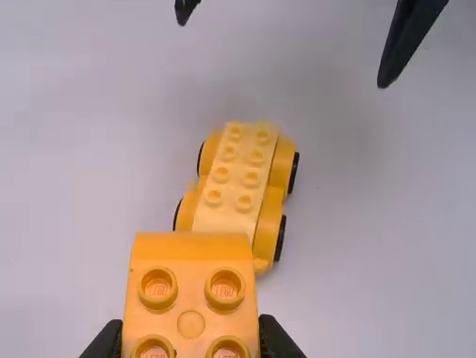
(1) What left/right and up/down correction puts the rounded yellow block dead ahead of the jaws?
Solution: Shift it 0.000 m to the left and 0.009 m up.
